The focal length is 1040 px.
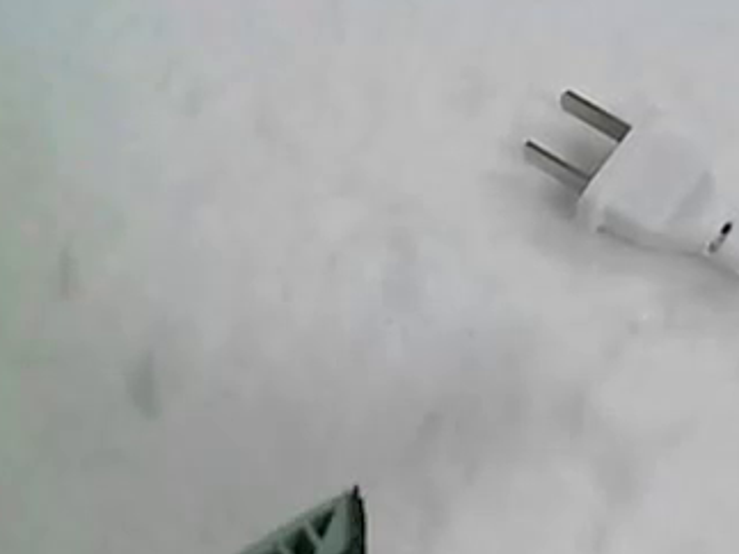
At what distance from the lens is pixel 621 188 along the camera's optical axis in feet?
0.537

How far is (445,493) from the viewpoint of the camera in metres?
0.161

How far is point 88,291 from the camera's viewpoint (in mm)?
173

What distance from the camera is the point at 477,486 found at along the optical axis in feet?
0.528

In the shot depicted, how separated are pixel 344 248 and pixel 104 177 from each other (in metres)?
0.043

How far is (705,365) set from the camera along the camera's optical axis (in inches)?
6.45

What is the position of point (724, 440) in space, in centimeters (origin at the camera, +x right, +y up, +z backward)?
(5.6, -2.6, -16.1)

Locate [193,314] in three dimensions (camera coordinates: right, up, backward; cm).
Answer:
(-2.9, -0.6, -17.1)

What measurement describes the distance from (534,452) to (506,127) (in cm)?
5.5

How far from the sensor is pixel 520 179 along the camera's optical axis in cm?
17.4

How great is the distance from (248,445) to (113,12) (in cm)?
8.0

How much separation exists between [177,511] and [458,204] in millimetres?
67

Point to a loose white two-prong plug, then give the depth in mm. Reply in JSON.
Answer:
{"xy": [655, 186], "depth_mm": 164}

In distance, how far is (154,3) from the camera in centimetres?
18.7

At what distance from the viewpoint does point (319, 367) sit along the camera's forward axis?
0.550 ft

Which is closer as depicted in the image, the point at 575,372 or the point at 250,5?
the point at 575,372
